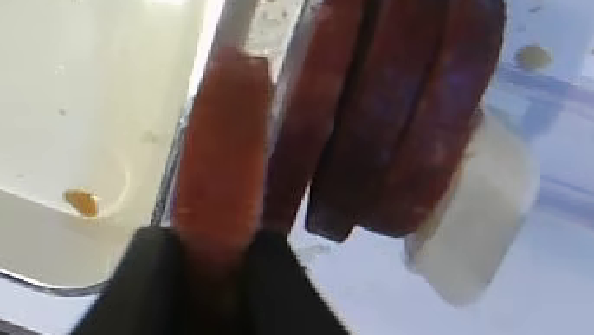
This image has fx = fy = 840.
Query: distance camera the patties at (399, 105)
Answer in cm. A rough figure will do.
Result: 16 cm
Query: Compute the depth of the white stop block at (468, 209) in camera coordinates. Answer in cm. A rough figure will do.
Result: 17 cm
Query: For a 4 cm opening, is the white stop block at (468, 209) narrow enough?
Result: Yes
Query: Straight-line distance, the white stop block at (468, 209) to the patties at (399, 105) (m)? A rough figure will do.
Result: 0.03 m
